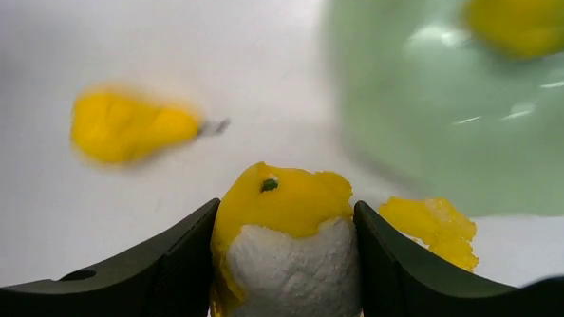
1. Give the lateral move that would center the gripper on the yellow-green fruit @ x=533, y=9. (in cm) Roughly is fine.
right 14 centimeters
2. How far does the hand need to go straight ahead to be even with the yellow-green fruit @ x=533, y=9? (in cm) Roughly is fine.
13 centimeters
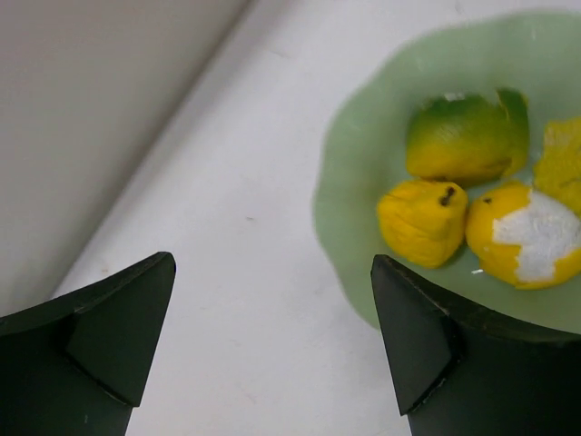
3. Give the lateral move that would center the gripper on the mint-green fruit bowl @ x=527, y=52. (in cm) Roughly is fine.
right 16 centimeters
4. How far does the hand need to go straight ahead to be even with the yellow-green fruit @ x=467, y=140? (in cm) Roughly is fine.
10 centimeters
